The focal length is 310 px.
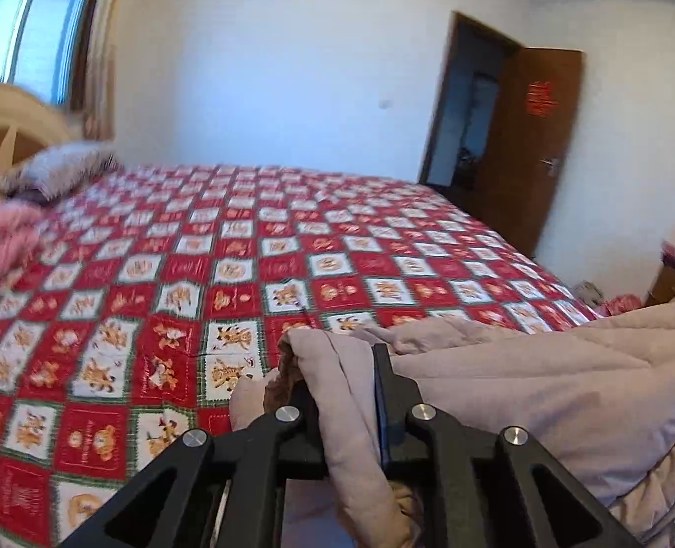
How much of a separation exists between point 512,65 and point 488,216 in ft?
5.273

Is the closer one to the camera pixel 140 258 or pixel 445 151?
pixel 140 258

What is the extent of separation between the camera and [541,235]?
2.140 m

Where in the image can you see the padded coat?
(545,379)

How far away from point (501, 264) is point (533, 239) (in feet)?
6.105

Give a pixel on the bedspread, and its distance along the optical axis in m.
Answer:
[248,269], 0.571 m

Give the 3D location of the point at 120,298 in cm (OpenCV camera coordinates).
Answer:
(-36.6, 4.0, 41.7)

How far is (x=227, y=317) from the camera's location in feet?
1.470

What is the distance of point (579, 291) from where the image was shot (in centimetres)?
165.6

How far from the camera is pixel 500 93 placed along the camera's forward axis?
7.619 ft

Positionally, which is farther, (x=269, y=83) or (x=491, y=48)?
(x=491, y=48)

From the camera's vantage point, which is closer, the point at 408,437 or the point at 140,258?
the point at 408,437

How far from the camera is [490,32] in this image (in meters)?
1.819

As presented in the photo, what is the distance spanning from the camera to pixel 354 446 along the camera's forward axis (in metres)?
0.071

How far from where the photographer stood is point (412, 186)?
142.5 cm

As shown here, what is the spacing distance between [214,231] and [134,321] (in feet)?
1.133

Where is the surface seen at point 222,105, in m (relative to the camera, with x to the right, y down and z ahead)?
(-0.821, -1.188, 1.818)

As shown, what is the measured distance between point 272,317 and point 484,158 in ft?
9.910

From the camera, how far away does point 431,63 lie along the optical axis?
6.483ft
